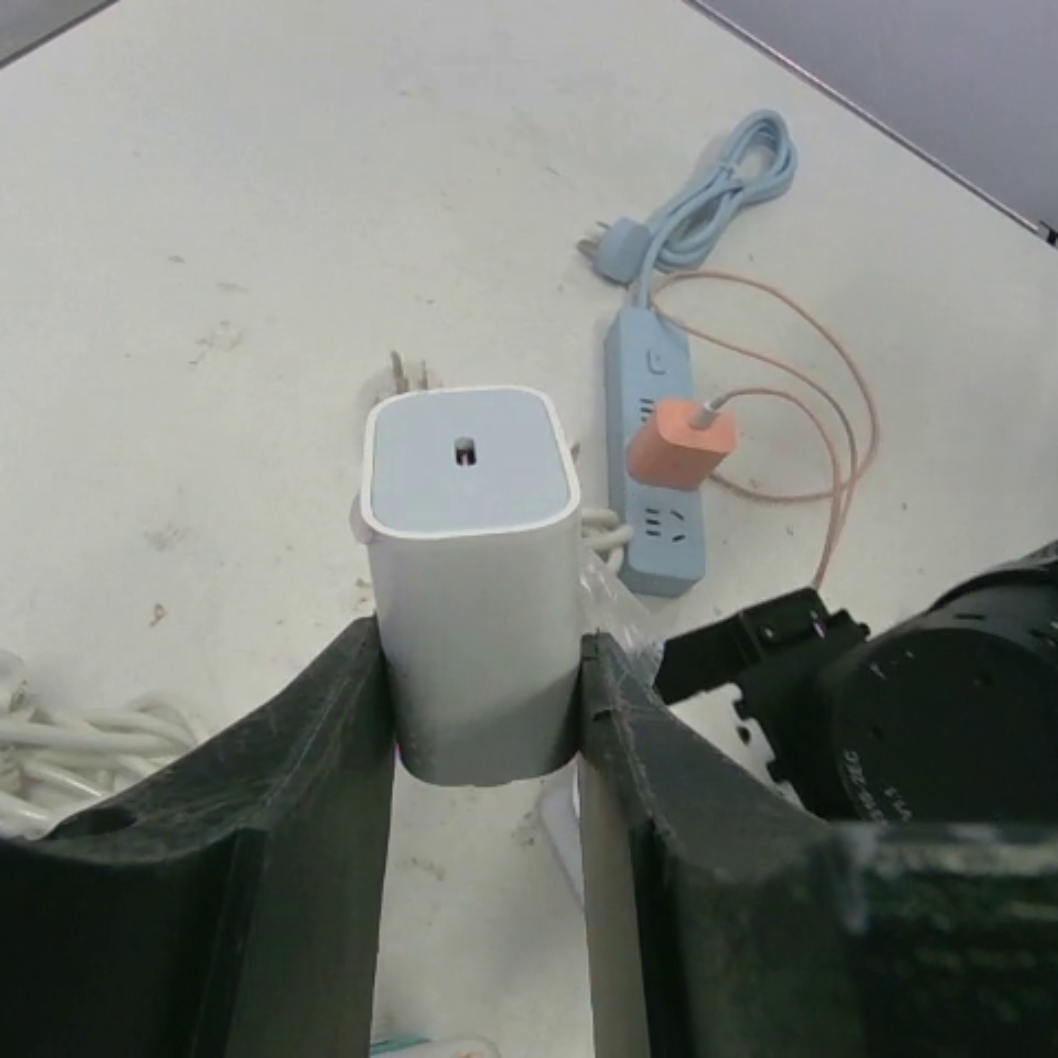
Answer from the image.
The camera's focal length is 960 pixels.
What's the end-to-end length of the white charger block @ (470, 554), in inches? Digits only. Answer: 2.2
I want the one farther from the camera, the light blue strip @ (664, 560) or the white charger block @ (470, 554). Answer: light blue strip
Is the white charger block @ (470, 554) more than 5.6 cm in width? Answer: No
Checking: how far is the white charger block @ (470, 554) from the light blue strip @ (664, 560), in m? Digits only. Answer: 0.385
